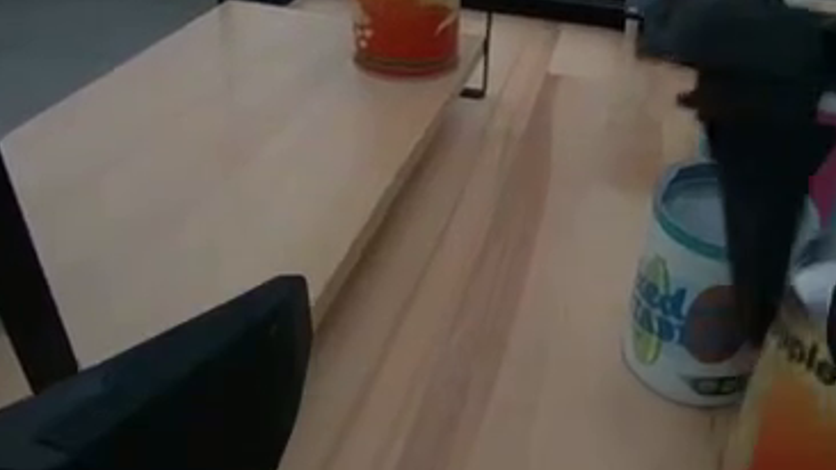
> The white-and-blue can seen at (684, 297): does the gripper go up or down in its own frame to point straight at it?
down
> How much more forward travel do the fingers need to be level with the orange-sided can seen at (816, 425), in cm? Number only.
8.6
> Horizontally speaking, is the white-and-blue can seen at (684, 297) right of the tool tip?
Yes.
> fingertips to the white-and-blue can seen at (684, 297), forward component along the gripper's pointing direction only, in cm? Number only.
15.5
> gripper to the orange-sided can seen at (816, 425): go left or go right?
right
